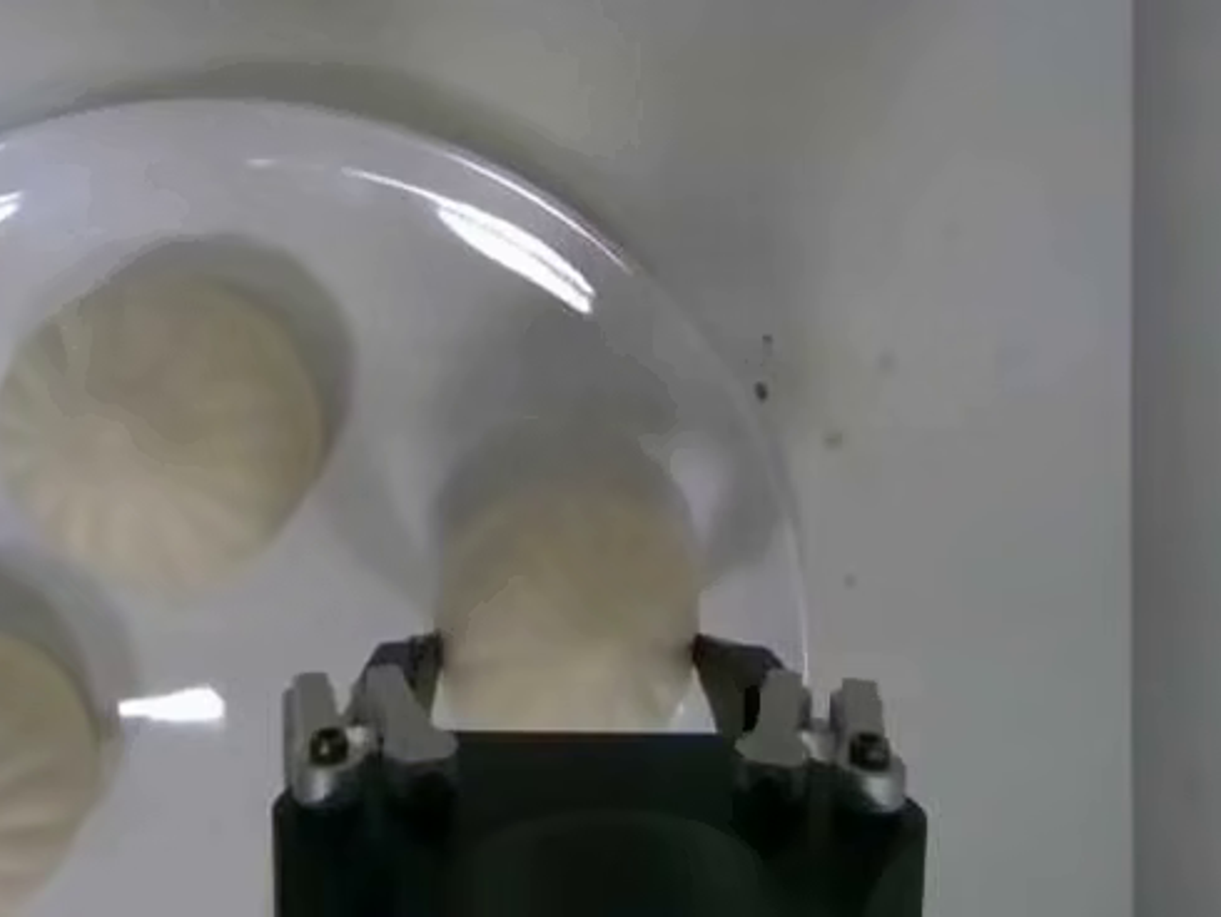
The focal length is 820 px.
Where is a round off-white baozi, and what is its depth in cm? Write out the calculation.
Position in the image: (160, 419)
Opposite edges: (45, 531), (279, 326)
Apparent size = √((279 − 45)² + (531 − 326)²) = 311 px
Physical size ≈ 8.1 cm
Depth = focal length × physical size ÷ apparent size = 820 × 8.1 ÷ 311 = 21.4 cm
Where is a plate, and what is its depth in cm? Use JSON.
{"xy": [487, 325], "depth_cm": 24.0}
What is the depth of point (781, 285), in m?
0.269
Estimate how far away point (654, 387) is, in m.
0.250
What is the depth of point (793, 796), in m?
0.148
